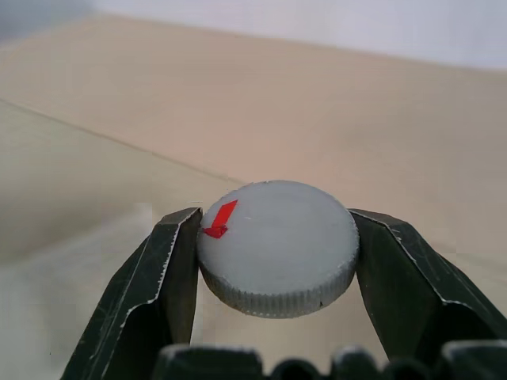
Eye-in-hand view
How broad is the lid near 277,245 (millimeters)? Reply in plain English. A grasp on the lid near 277,245 requires a jaw opening of about 44 mm.
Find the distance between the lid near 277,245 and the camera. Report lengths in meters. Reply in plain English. The camera is separated from the lid near 277,245 by 0.085 m.
